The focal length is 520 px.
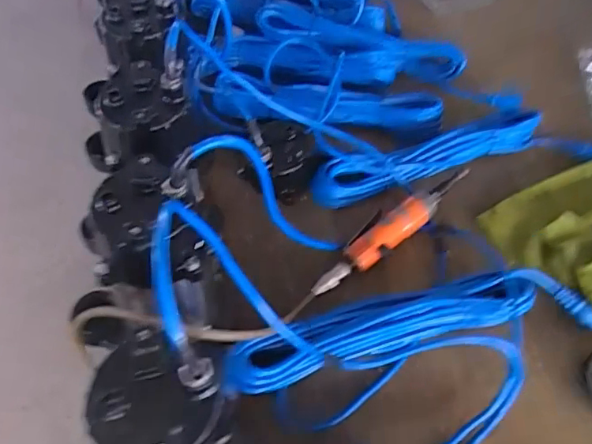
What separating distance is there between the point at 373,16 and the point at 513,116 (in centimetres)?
33.6

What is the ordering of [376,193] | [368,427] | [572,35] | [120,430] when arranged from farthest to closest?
[572,35] > [376,193] > [368,427] > [120,430]

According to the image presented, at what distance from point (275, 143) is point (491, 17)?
684mm

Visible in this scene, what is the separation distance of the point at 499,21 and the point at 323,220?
0.72 metres

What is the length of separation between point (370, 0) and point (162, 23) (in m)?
0.57

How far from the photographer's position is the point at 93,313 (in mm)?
492

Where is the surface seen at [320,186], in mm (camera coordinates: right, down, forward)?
(34, -49, 709)

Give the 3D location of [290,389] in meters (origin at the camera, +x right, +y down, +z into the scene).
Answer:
(-0.006, 0.183, 0.564)

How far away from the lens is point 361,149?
718mm

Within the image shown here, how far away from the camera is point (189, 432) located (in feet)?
1.02

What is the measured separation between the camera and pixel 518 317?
58.6 centimetres

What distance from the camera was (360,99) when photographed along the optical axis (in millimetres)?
809

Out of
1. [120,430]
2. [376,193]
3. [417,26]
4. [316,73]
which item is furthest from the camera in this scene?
[417,26]

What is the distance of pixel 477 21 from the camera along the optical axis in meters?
1.12

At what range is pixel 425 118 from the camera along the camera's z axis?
78.1 cm

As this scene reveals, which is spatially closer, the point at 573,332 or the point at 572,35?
the point at 573,332

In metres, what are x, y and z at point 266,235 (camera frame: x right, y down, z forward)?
(-0.039, 0.017, 0.676)

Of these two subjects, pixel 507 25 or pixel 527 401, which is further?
pixel 507 25

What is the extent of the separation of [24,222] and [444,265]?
1893 mm

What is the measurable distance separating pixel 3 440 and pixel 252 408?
1.07 metres

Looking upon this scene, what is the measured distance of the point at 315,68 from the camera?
2.738 feet

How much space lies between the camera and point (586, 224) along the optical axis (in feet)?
2.27

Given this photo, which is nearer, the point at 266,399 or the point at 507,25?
the point at 266,399
